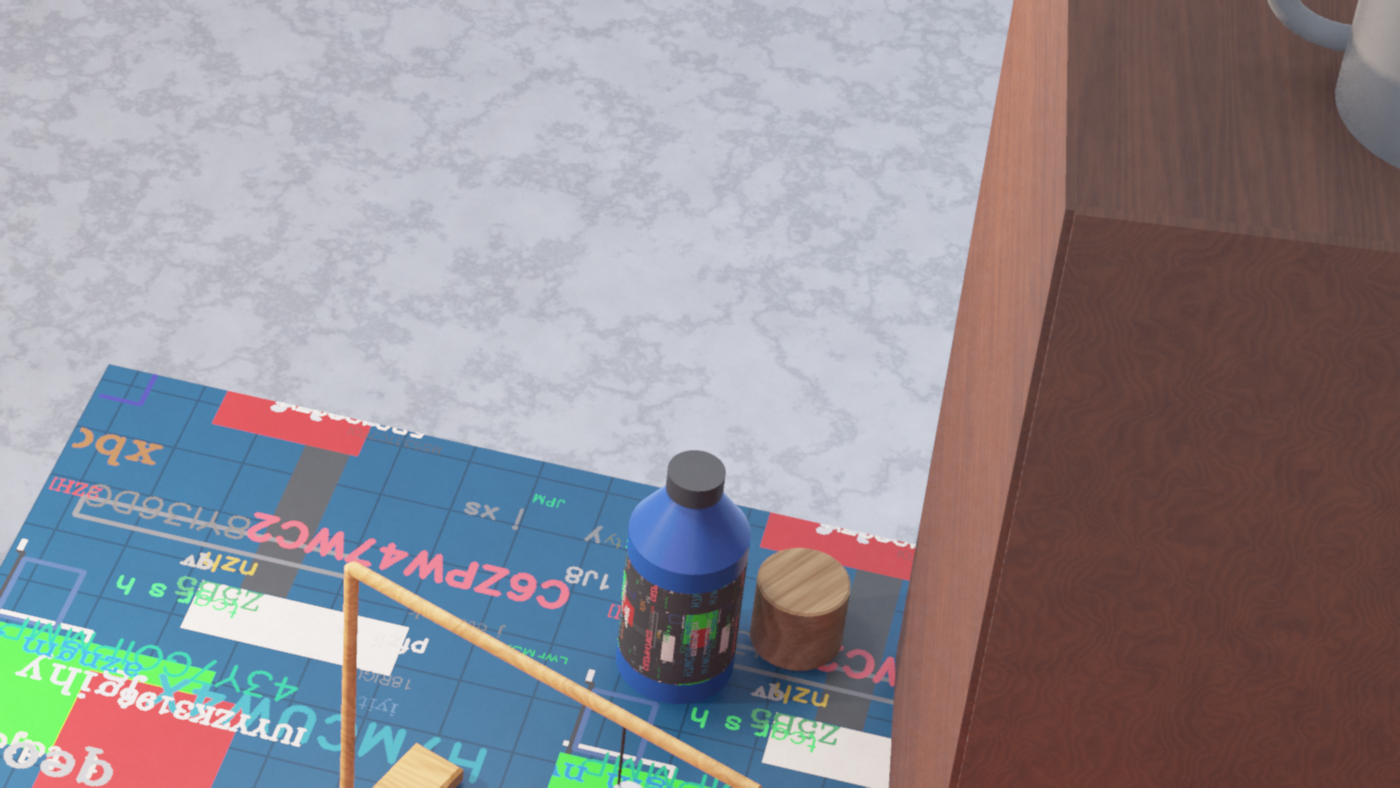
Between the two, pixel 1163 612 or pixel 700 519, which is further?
pixel 700 519

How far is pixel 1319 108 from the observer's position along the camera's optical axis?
1.281m

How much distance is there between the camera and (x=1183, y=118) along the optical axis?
4.168ft

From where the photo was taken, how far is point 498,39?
12.110ft

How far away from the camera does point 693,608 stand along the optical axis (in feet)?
5.961

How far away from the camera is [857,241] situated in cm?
350.2

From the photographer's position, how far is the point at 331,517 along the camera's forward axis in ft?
6.385

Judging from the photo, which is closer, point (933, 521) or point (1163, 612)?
point (1163, 612)

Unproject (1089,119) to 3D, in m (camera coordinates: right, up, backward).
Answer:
(0.140, 0.099, -1.265)

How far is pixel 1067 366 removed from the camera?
50.14 inches

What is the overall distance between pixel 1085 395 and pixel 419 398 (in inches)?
80.46

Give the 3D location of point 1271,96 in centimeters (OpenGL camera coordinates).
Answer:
(20.9, 10.9, -128.4)

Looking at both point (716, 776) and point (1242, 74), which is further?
point (716, 776)

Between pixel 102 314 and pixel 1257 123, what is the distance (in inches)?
86.63

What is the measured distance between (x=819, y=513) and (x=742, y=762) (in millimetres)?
1383

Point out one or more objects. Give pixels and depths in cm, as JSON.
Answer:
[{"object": "cylinder", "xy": [799, 609], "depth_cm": 186.3}]

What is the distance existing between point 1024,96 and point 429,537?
0.586 m

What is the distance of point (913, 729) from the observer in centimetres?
169.5
